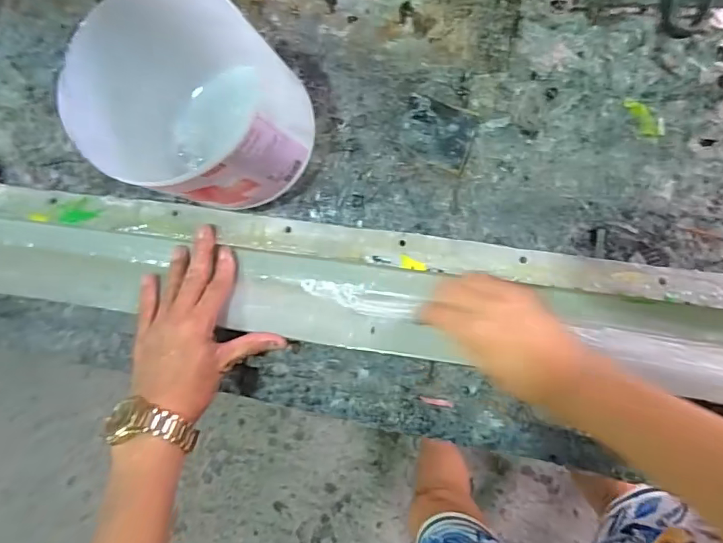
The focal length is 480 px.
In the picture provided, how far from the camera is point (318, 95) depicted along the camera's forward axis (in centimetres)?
47.7

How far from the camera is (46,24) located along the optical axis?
1.783 feet

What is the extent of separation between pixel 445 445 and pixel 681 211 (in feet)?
2.065

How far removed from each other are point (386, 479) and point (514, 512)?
0.340m

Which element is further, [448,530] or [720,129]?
[448,530]

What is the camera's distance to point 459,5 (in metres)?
0.445

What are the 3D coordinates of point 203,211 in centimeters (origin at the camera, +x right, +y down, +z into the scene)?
(-14.6, -5.6, 45.8)

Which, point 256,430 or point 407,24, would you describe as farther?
point 256,430

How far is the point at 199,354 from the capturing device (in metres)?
0.410

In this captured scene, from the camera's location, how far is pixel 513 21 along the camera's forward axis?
1.412 ft

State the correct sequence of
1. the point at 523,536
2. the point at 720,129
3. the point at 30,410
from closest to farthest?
1. the point at 720,129
2. the point at 523,536
3. the point at 30,410

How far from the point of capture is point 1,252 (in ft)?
1.692

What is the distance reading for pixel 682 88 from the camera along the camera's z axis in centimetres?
40.9

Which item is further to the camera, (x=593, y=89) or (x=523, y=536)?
(x=523, y=536)

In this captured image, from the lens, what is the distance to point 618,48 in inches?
16.43

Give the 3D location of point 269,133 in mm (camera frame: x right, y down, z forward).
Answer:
(-67, -103, 361)

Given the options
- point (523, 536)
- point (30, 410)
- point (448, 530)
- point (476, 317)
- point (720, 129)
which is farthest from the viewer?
point (30, 410)

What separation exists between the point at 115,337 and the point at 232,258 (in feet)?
0.565

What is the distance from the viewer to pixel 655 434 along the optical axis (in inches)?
11.90

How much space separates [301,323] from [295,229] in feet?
0.283

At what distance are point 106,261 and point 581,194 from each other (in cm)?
45.1

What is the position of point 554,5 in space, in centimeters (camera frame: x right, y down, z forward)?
(18.1, -25.0, 43.2)

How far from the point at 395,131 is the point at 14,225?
39.3 cm
